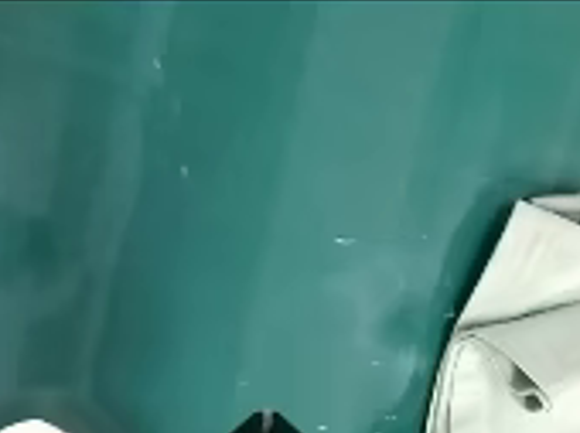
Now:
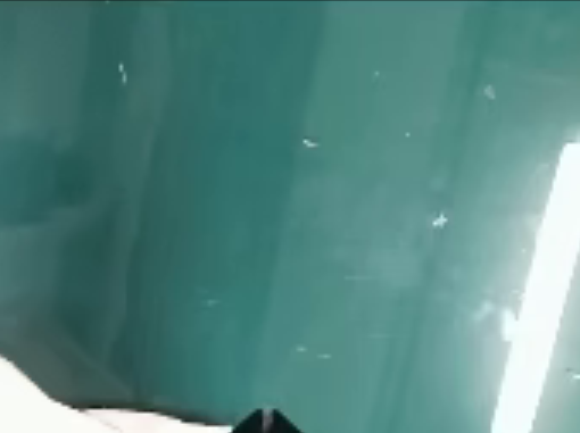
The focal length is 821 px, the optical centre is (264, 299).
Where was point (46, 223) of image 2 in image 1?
[97, 300]
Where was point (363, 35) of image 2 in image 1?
[388, 142]
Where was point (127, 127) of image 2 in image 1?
[177, 215]
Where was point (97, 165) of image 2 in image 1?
[147, 248]
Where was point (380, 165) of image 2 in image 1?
[399, 258]
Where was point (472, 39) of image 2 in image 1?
[482, 148]
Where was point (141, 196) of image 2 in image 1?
[185, 278]
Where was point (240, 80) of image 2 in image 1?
[279, 176]
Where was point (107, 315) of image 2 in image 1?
[146, 388]
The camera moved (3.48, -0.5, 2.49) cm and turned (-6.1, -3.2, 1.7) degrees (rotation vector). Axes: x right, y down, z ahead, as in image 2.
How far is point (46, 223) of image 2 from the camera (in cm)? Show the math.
Match in image 1: (97, 300)
Lens distortion: small
Without the rotation = (97, 300) rotated by (6.1, 3.2, -1.7) degrees = (142, 217)
Shift in x = 142 - 46 = 96 px
Pixels from centre = 142 - 264 = -122 px
Depth = (focal length × move right - pixels from centre × move ahead) / shift = (821 × 3.48 - (-122) × 2.49) / 96 = (2857.08 - (-303.78)) / 96 = 3160.86 / 96 = 32.9 cm
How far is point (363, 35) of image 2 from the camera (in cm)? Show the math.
Match in image 1: (388, 142)
Lens distortion: small
Without the rotation = (388, 142) rotated by (6.1, 3.2, -1.7) degrees = (433, 43)
Shift in x = 433 - 363 = 70 px
Pixels from centre = 433 - 264 = 169 px
Depth = (focal length × move right - pixels from centre × move ahead) / shift = (821 × 3.48 - 169 × 2.49) / 70 = (2857.08 - 420.81) / 70 = 2436.27 / 70 = 34.8 cm
